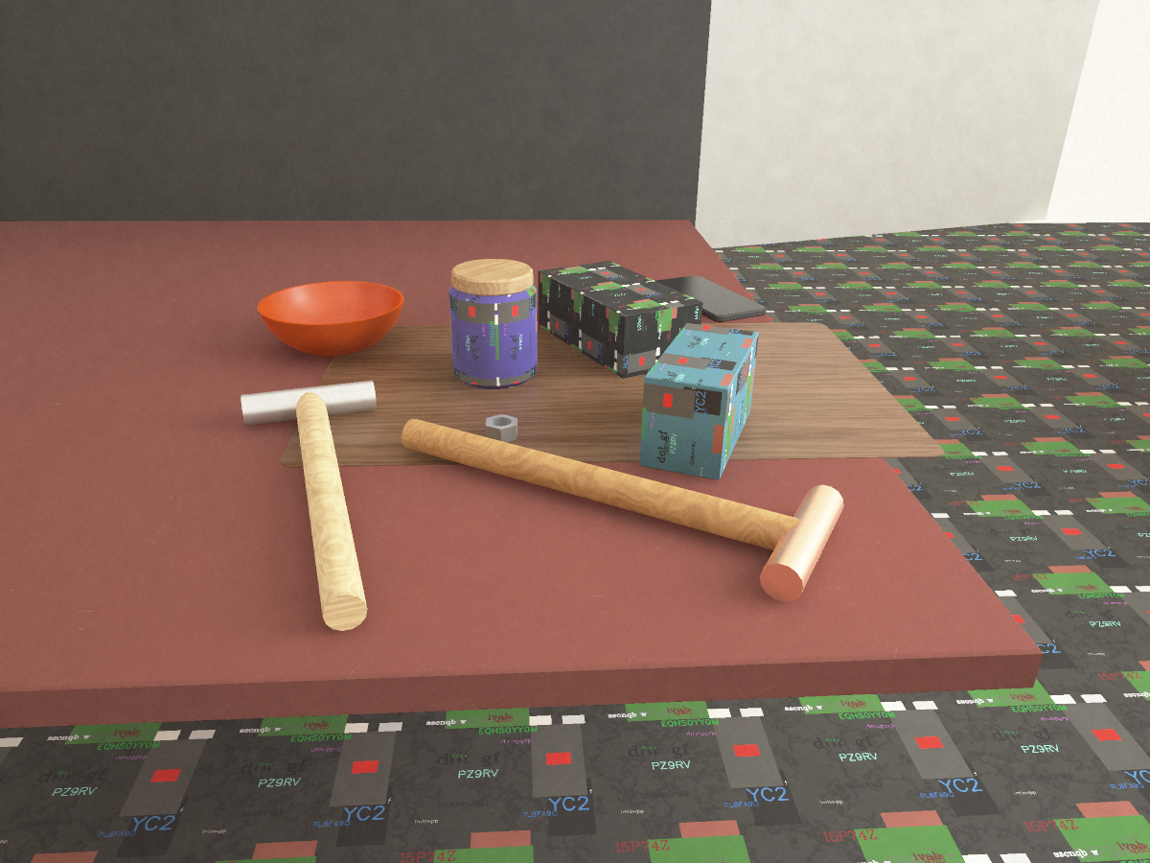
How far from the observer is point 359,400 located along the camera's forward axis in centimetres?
76.4

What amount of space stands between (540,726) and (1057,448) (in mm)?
1930

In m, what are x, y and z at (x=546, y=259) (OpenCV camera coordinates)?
(-0.040, -0.244, 1.249)

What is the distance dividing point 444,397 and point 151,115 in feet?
2.922

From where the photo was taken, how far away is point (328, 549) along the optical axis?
541 mm

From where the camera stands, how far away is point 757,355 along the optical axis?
91.8 centimetres

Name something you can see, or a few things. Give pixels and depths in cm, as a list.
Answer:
- phone [716, 298]: 106.7 cm
- box [698, 400]: 65.4 cm

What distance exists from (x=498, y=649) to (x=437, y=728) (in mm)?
1219

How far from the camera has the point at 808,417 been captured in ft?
2.564

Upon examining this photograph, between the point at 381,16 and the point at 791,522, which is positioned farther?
the point at 381,16

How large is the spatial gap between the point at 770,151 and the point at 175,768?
13.638 ft

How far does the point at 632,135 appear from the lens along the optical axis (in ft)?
4.661

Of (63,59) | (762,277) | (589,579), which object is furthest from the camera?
(762,277)

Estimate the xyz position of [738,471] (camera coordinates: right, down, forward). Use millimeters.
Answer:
(129, 31, 692)

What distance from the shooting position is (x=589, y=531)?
2.003 feet

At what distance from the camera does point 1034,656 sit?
1.657ft

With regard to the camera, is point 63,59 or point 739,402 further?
point 63,59

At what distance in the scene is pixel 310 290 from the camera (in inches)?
37.76
